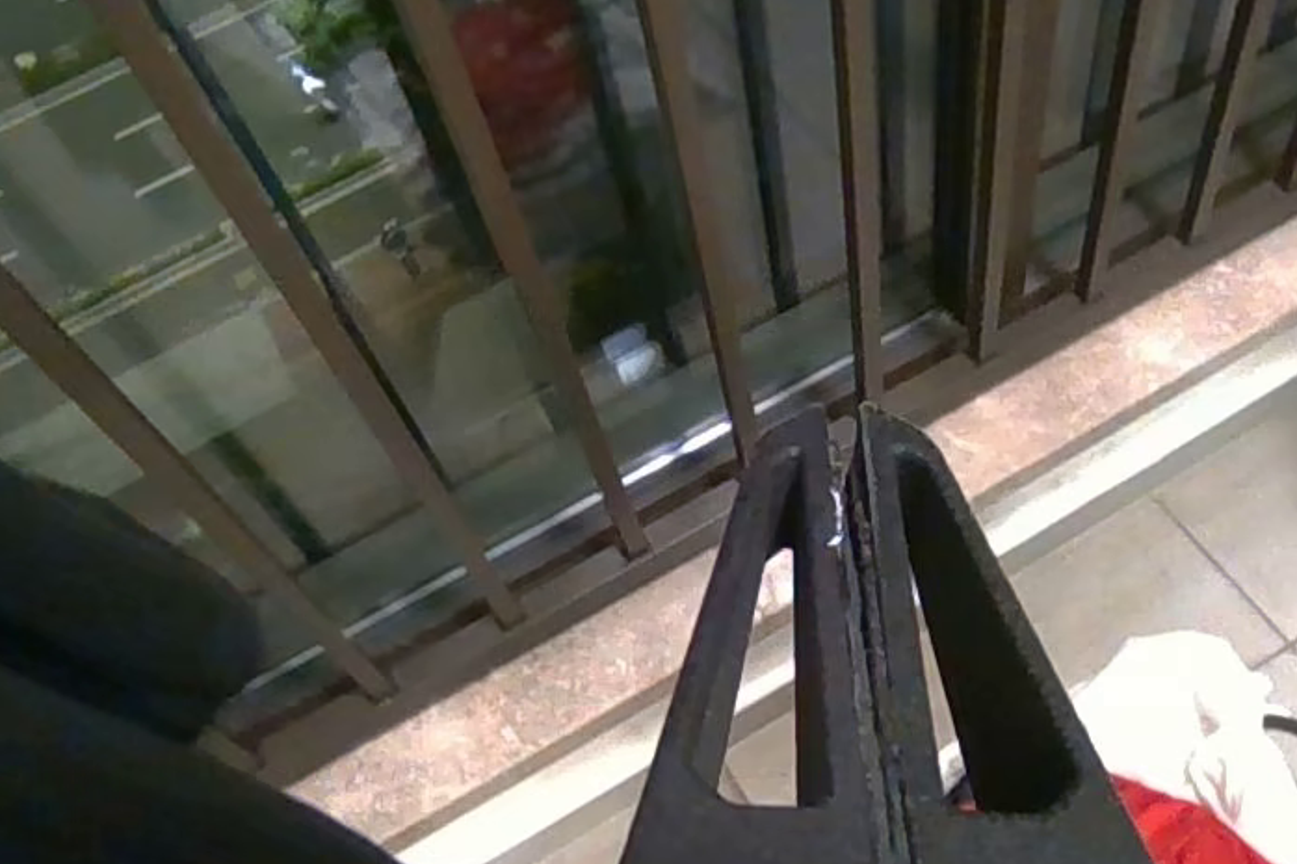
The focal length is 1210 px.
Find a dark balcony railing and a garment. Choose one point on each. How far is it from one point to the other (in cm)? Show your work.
Dark balcony railing: pixel (355, 164), depth ≈ 72.6 cm
Garment: pixel (1173, 703), depth ≈ 92.8 cm
Gap across the image ≈ 67.1 cm
Depth gap = 92.8 − 72.6 = 20.2 cm
Total distance = √(gap across the image² + depth gap²) = √(67.1² + 20.2²) = 70.1 cm
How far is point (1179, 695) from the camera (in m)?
0.93
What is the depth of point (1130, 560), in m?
1.36
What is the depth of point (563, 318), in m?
0.86
